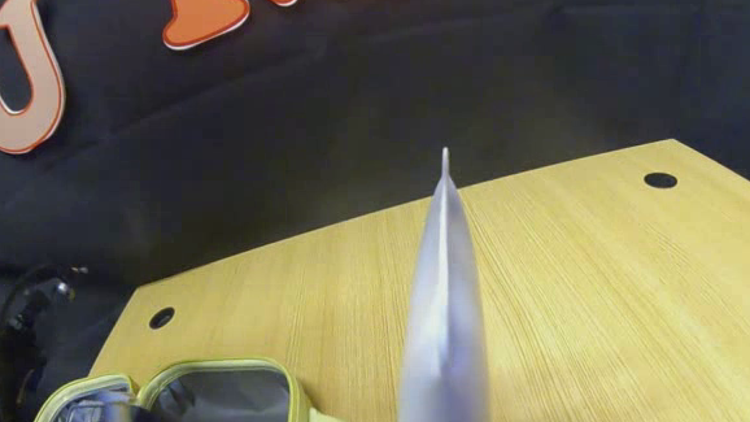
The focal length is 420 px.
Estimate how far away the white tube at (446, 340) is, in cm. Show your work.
True span ≈ 2.1 cm
Edges: (406, 340), (484, 340)
Span in the image = 484 − 406 = 78 px
Distance from the camera = focal length × true span ÷ span in the image = 420 × 2.1 ÷ 78 = 11.3 cm
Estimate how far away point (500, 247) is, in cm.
54.7
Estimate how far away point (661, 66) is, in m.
0.554
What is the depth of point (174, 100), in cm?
43.7
